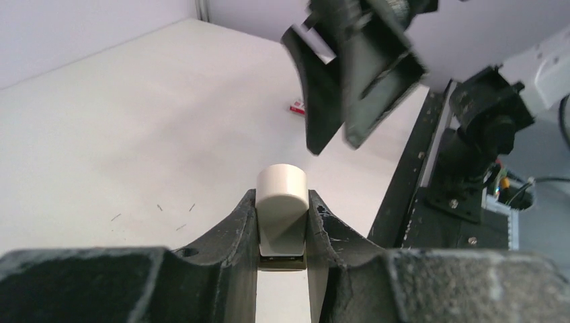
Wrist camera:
Tell me the distance from the viewpoint to pixel (327, 285). Roughly is fine. -> Approx. 7cm.
Which is closer to the camera if you compare pixel (419, 241) and pixel (345, 258)? -> Pixel (345, 258).
Can you tell if pixel (507, 37) is closer to the camera than pixel (129, 196)? -> No.
How far do you reckon pixel (419, 241) is from pixel (33, 211)? Roughly is fine. -> Approx. 48cm.
